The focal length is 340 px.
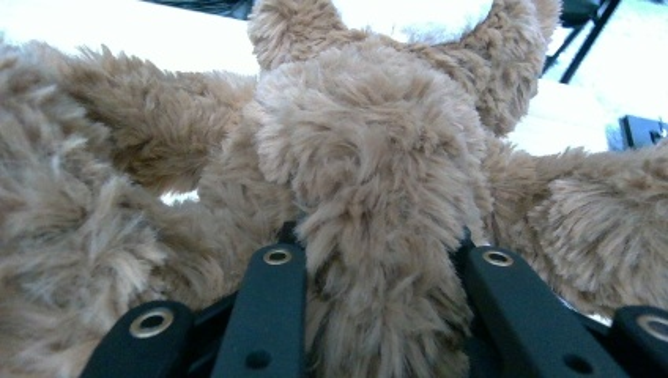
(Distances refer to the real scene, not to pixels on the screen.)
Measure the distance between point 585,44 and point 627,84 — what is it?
2.331 ft

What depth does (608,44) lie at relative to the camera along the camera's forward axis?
4.536 ft

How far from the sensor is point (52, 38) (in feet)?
1.153

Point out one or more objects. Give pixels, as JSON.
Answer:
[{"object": "bear", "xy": [371, 196]}]

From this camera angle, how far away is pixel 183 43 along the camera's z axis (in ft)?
1.151

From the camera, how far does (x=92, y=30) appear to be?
1.180ft

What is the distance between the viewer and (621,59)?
133.9 cm

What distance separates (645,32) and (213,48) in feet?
6.139

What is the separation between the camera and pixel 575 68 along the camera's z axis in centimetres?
82.0

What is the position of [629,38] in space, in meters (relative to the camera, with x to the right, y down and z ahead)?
(1.224, -0.621, 1.409)

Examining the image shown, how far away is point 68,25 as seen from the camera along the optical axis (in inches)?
14.32

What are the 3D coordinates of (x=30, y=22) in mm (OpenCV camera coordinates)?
(-324, -178, 365)

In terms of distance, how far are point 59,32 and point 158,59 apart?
0.405 feet

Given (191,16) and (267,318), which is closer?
(267,318)

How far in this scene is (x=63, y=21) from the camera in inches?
14.51

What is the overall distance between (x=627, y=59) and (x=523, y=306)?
5.871ft

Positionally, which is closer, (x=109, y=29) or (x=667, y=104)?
(x=109, y=29)
